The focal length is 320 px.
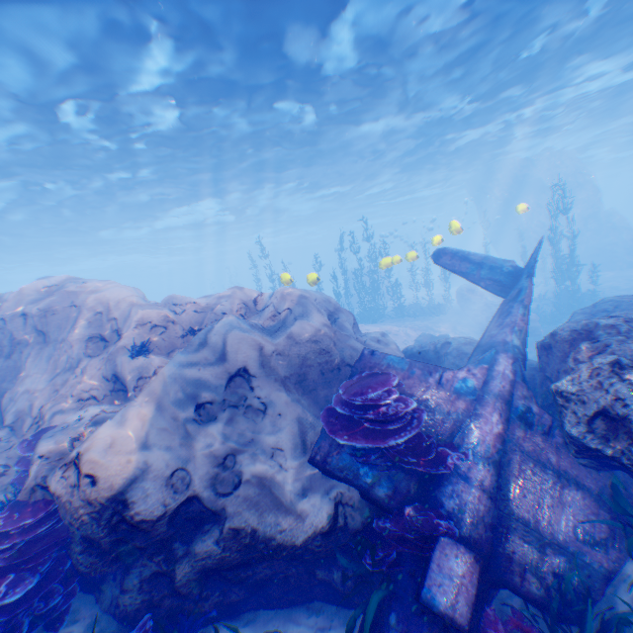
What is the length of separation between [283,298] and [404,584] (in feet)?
19.9

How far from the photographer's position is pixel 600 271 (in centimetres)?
3017

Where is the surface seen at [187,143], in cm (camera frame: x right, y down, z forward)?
(-716, -958, 1756)

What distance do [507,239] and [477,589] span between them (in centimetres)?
4168

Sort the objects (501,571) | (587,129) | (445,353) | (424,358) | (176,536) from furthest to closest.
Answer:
(587,129)
(424,358)
(445,353)
(176,536)
(501,571)

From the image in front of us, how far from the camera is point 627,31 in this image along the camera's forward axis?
564 inches

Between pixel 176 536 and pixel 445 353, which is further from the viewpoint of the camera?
pixel 445 353

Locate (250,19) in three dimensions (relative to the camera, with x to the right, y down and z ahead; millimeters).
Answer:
(-2112, -9545, 10164)

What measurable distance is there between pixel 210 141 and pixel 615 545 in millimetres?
21310

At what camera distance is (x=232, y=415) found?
5.88 meters

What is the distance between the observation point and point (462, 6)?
11180 millimetres

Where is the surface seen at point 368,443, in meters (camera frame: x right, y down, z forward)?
(0.79, 1.93, 4.82)

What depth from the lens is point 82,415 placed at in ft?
20.5

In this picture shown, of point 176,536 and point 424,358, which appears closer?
point 176,536

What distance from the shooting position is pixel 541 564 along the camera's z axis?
450cm

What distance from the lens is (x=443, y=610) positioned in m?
3.75

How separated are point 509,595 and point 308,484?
3.41 m

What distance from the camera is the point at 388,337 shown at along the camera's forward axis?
9695 mm

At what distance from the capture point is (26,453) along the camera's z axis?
5887 mm

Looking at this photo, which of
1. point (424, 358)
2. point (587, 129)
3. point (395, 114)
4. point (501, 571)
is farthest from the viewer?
point (587, 129)

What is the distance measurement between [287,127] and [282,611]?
65.2ft

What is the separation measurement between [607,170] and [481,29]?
55.4 meters

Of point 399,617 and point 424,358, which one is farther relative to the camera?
point 424,358
